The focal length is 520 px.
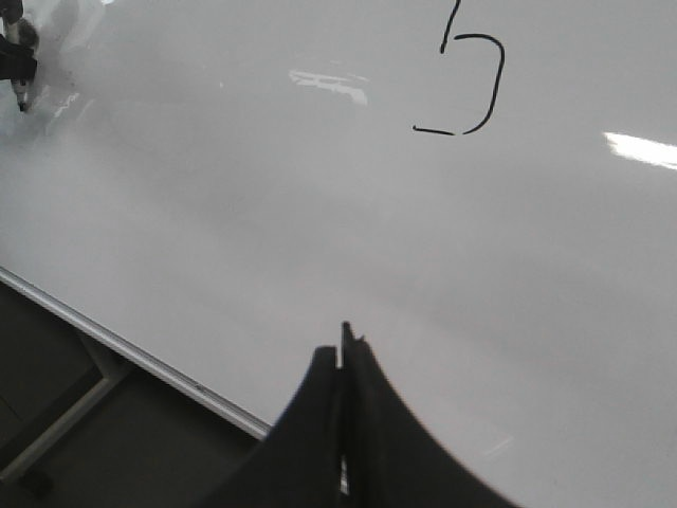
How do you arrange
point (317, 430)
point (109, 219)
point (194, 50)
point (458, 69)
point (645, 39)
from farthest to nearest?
point (109, 219) → point (194, 50) → point (458, 69) → point (645, 39) → point (317, 430)

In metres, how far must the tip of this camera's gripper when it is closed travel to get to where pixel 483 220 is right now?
0.260

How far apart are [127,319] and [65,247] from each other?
4.60 inches

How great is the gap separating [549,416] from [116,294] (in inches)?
16.65

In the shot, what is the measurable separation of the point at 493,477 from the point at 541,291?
13.7 centimetres

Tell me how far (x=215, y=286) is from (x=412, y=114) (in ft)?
0.770

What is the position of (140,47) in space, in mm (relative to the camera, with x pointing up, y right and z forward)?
(181, -182, 489)

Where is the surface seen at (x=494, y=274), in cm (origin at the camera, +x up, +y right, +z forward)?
(-2.2, 10.7, 35.2)

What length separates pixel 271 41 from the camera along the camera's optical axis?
0.423m

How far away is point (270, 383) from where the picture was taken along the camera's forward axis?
45.4 centimetres

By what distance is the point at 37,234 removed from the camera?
599 millimetres

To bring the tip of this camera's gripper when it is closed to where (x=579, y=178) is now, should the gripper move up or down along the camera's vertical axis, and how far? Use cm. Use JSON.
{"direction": "up", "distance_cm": 7.1}

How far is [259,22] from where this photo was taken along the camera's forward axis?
0.426 meters

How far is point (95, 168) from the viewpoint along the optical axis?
1.775ft

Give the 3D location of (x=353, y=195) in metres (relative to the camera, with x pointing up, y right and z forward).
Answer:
(0.036, 0.014, 0.400)

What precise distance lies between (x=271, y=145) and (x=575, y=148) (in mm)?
232

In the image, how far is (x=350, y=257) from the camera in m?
0.406

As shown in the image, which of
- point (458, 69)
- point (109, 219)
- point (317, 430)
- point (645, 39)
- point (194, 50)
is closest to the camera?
point (317, 430)

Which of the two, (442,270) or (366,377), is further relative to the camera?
(442,270)

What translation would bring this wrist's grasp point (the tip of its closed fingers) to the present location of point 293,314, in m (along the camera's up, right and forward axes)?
(-0.029, -0.038, 0.319)

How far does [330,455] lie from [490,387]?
31.3 centimetres

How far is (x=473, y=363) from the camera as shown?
0.364 metres

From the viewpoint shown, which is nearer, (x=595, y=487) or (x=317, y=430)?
(x=317, y=430)

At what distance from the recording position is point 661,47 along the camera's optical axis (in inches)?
11.73

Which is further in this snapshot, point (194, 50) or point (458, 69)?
point (194, 50)

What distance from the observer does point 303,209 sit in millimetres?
424

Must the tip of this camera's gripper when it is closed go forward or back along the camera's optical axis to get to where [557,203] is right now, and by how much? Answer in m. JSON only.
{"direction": "forward", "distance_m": 0.212}
